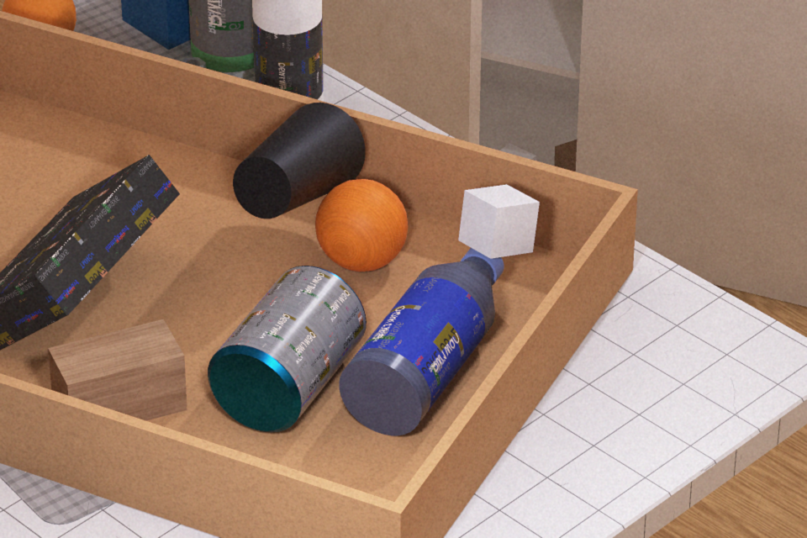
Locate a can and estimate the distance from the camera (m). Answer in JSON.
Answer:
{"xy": [287, 349], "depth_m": 2.224}

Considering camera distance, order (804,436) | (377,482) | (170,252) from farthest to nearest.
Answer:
(804,436)
(170,252)
(377,482)

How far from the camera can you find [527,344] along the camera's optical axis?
2230 mm

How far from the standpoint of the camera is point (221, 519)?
85.28 inches

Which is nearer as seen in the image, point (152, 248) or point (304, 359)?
point (304, 359)

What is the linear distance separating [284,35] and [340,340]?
345mm

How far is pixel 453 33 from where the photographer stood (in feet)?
11.318

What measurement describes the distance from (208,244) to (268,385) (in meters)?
0.239

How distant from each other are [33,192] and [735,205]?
132.9cm

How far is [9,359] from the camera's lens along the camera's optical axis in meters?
2.324

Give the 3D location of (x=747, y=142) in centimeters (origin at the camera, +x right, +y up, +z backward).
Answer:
(38.5, 14.1, -358.1)

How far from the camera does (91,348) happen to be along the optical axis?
2254mm

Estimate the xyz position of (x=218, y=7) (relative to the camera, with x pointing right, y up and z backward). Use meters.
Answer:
(-0.150, 0.211, -2.589)

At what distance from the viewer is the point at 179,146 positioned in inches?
99.87

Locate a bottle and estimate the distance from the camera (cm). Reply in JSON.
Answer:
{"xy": [421, 345], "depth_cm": 224.1}

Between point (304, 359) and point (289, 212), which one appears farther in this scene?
point (289, 212)

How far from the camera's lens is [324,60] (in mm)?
3739

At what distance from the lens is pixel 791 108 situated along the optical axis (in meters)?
3.532

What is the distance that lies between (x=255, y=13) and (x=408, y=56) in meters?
1.041
